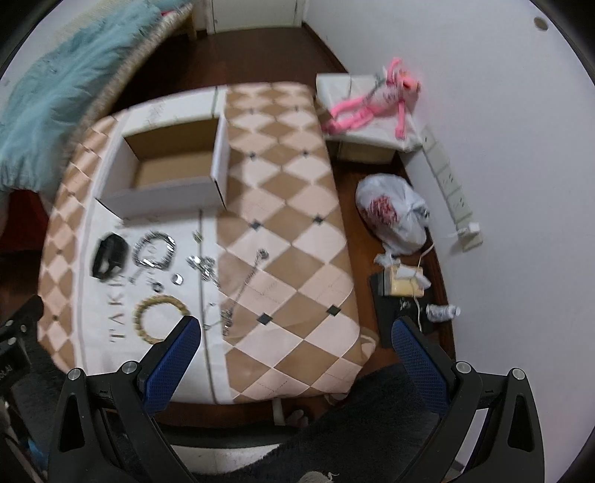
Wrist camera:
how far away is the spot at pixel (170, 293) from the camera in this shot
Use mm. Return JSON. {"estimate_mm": 261}
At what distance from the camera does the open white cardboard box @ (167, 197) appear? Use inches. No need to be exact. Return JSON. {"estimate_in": 10}
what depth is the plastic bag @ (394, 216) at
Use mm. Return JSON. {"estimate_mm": 627}
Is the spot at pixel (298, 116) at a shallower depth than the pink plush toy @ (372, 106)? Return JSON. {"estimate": true}
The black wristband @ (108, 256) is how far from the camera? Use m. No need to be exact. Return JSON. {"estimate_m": 0.23}
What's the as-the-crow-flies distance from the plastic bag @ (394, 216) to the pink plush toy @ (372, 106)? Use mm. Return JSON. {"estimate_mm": 450}
